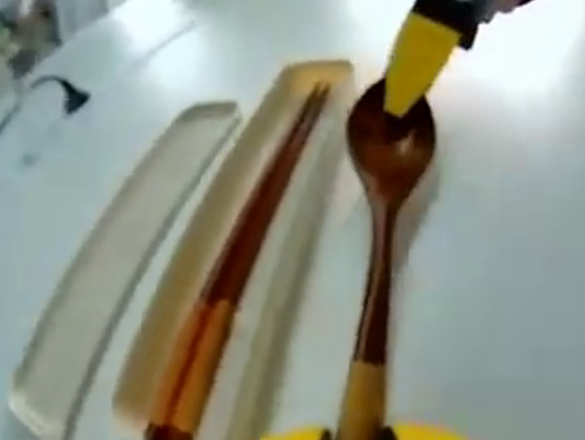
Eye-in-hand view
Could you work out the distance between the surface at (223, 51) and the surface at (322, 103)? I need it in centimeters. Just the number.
19.0
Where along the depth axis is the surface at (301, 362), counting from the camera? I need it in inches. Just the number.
5.4
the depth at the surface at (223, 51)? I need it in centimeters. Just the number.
37.7
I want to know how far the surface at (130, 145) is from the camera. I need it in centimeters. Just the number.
28.8
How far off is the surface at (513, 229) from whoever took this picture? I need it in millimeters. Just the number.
152
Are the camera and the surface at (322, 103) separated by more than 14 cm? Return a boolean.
true
